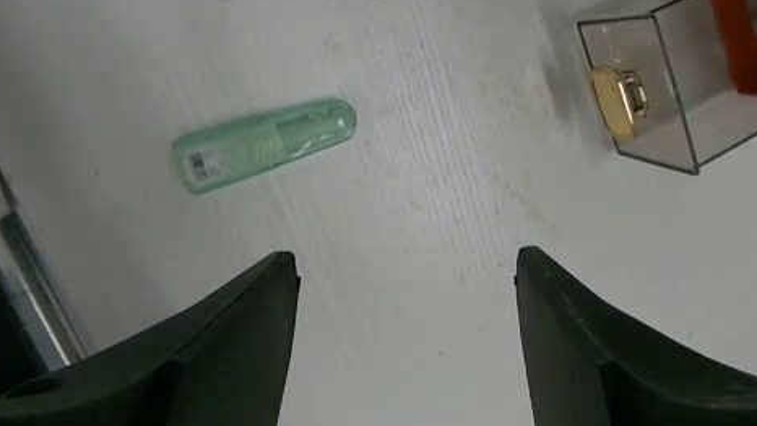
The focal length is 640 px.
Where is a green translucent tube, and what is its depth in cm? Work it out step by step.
Location: (215, 158)
Opposite edges: (173, 171), (352, 111)
Size in pixels = √((352 − 173)² + (171 − 111)²) = 189 px
True size ≈ 8.7 cm
Distance = focal length × true size ÷ size in pixels = 640 × 8.7 ÷ 189 = 29.5 cm
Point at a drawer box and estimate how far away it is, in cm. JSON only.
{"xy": [712, 60], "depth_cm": 37.3}
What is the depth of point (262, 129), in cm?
30.0
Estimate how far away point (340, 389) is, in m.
0.34
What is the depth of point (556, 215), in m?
0.36
